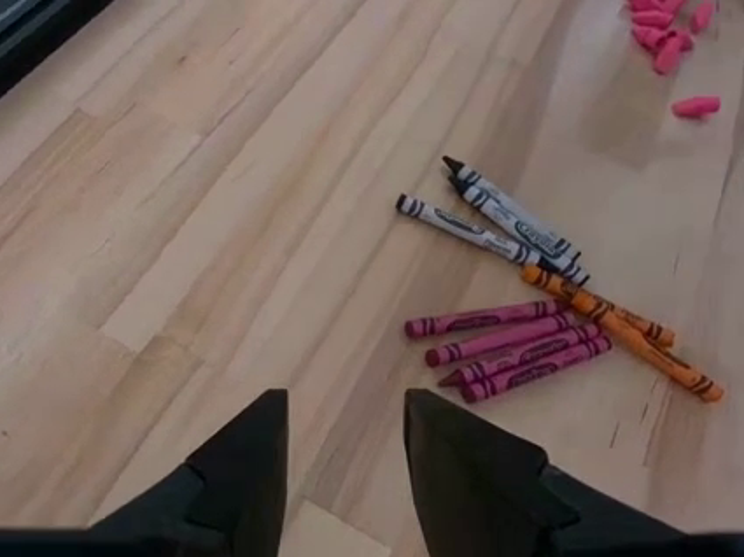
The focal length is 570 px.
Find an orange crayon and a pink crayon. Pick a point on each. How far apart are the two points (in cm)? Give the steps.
Orange crayon: at (590, 305), depth: about 28.4 cm
Pink crayon: at (517, 356), depth: about 27.1 cm
Gap in the image plane: about 4.9 cm
Depth gap = 28.4 - 27.1 = 1.3 cm
Total distance = sqrt(gap in the image plane^2 + depth gap^2) = sqrt(4.9^2 + 1.3^2) = 5.1 cm
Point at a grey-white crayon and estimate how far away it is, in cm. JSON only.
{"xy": [543, 239], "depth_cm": 30.5}
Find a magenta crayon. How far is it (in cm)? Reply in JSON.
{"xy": [485, 387], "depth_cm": 26.2}
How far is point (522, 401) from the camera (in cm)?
26.8
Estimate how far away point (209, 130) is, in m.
0.320
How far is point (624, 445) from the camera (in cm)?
26.4
